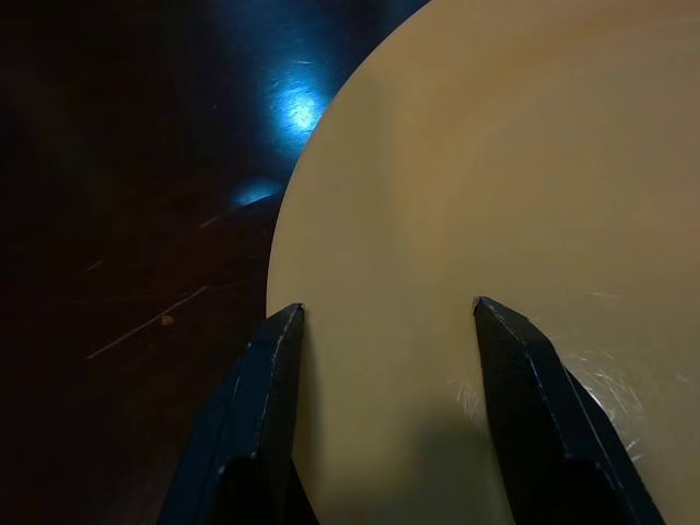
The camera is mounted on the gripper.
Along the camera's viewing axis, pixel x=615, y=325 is 10.3 centimetres out.
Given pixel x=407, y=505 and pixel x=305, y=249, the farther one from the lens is pixel x=305, y=249.
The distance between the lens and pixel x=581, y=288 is 10.9 centimetres.
